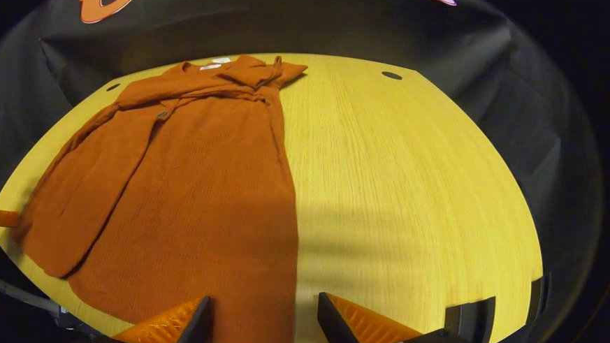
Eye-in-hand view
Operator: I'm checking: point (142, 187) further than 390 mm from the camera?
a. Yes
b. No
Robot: b
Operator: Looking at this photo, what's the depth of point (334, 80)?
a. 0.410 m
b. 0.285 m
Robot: a
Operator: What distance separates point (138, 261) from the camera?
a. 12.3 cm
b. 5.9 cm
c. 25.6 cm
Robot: a
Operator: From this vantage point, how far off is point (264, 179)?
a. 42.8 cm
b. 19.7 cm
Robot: b
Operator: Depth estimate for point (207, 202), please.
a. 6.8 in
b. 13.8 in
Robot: a
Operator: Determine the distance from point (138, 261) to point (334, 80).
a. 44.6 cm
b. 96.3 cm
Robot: a
